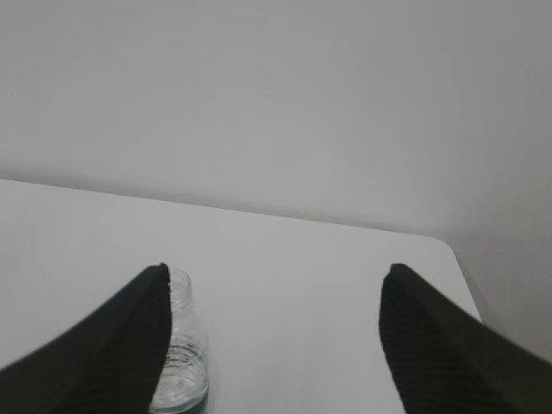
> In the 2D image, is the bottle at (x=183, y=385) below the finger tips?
yes
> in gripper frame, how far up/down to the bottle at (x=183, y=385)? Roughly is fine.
down by 17cm
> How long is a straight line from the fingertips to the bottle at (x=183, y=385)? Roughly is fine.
22cm
